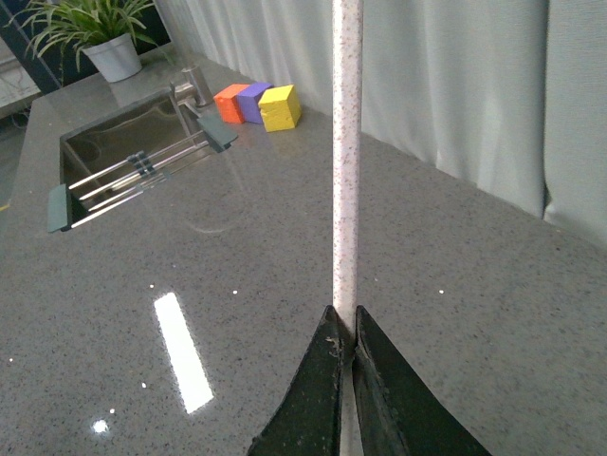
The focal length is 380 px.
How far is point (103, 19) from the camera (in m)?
1.225
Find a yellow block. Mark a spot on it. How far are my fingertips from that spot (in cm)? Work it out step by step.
Where the fingertips would meet: at (333, 317), depth ~ 10.0 cm
Yellow block: at (279, 104), depth ~ 68.2 cm
Ahead = object depth - fingertip depth = 68.2 - 10.0 = 58.2 cm
Right of the fingertips ~ -5.2 cm
Down from the fingertips ~ -25.4 cm
Total distance = sqrt(ahead**2 + right**2 + down**2) = sqrt(58.2**2 + (-5.2)**2 + (-25.4)**2) = 63.7 cm
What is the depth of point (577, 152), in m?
0.320
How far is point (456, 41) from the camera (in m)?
0.385
